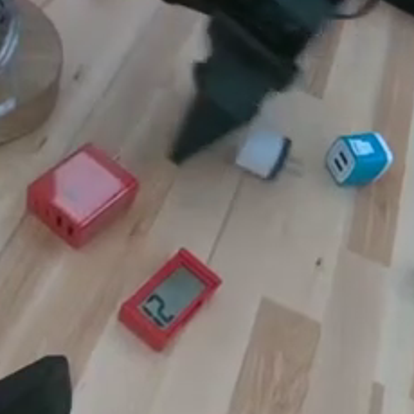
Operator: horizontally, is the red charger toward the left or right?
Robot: left
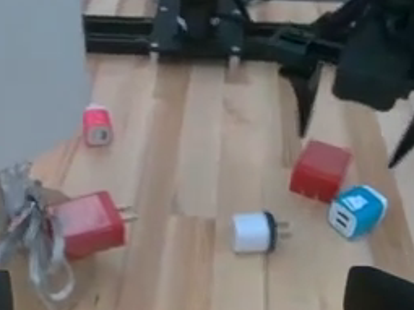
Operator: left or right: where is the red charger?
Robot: right
